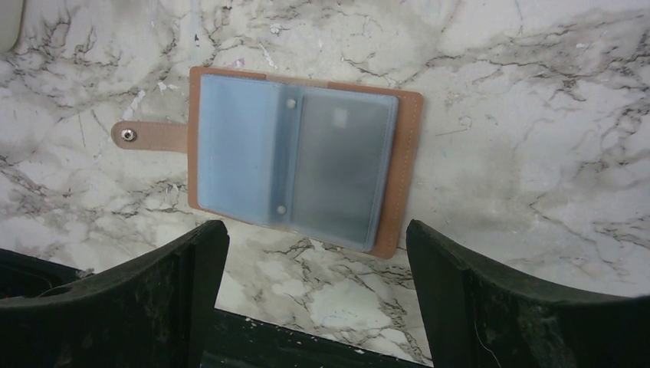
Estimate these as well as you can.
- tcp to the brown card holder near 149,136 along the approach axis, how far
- 11.2cm.
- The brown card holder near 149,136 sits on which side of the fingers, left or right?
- Left, that's it.
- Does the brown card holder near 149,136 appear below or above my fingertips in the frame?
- In the frame, the brown card holder near 149,136 is above the fingertips.
